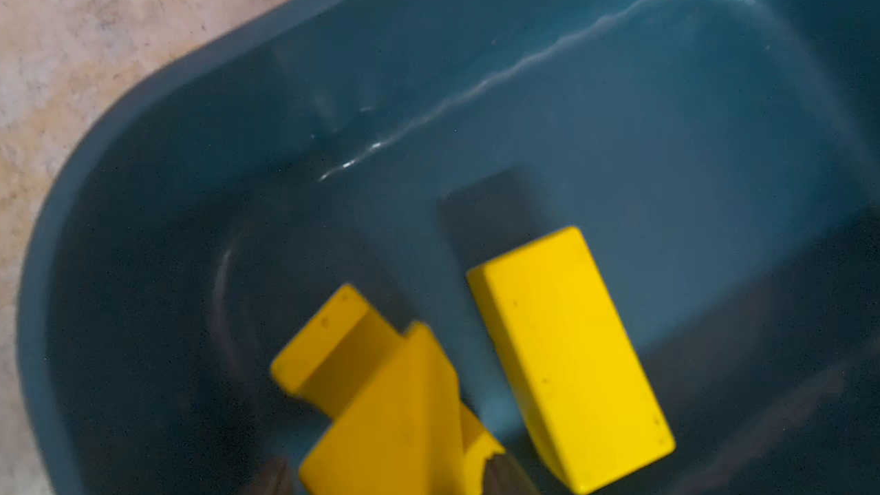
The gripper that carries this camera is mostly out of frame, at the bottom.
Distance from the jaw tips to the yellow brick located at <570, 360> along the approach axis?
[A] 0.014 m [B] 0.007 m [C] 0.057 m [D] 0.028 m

D

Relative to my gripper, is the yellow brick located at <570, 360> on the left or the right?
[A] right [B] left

A

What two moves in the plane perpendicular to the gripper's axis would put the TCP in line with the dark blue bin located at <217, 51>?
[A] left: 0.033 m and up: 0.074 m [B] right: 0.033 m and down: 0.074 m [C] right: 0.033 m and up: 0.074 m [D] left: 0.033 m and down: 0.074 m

A

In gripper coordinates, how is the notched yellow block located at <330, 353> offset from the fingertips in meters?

Left: 0.013 m, up: 0.005 m and forward: 0.029 m.

